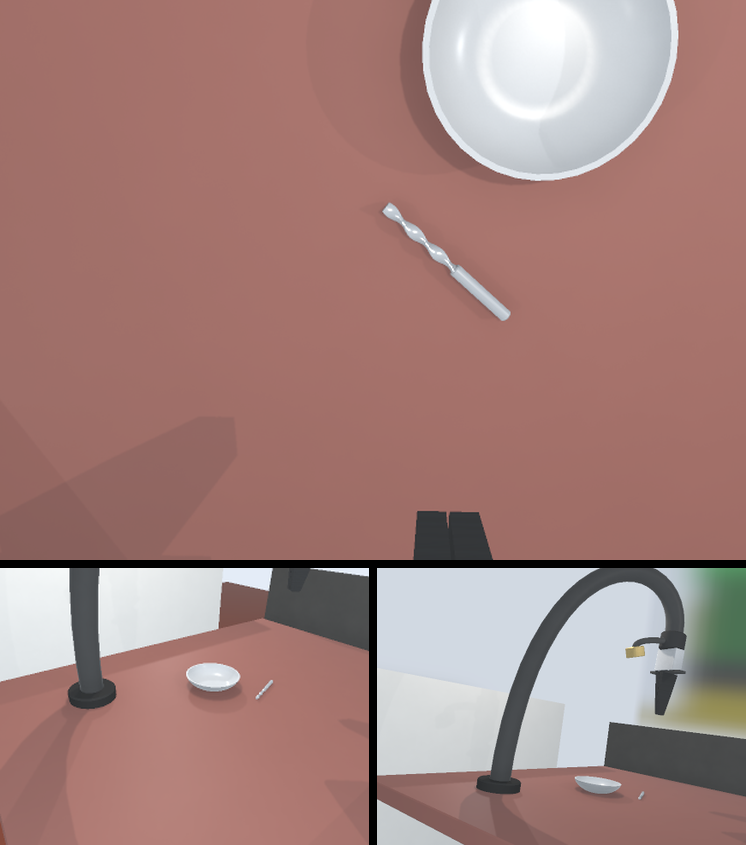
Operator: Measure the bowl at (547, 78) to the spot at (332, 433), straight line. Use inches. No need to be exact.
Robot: 9 inches
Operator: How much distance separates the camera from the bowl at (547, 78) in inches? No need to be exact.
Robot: 12 inches
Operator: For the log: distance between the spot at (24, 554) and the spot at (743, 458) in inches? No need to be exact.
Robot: 17 inches
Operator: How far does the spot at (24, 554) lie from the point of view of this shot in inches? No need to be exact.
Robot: 15 inches
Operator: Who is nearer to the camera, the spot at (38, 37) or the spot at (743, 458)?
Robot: the spot at (38, 37)
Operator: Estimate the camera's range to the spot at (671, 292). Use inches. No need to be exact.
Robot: 13 inches
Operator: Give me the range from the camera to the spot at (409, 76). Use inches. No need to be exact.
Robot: 12 inches
